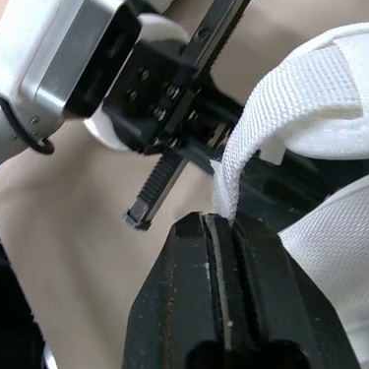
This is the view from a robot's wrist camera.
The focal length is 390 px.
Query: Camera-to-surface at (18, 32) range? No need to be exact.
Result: 11 centimetres
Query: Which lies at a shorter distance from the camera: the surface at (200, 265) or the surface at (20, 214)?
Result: the surface at (200, 265)
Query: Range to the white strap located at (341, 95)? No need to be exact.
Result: 8 centimetres
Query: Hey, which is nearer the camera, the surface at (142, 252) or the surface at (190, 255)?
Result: the surface at (190, 255)
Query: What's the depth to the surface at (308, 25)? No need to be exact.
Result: 22 centimetres
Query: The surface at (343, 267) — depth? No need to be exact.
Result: 11 centimetres
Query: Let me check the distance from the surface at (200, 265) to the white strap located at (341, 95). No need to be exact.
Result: 4 centimetres
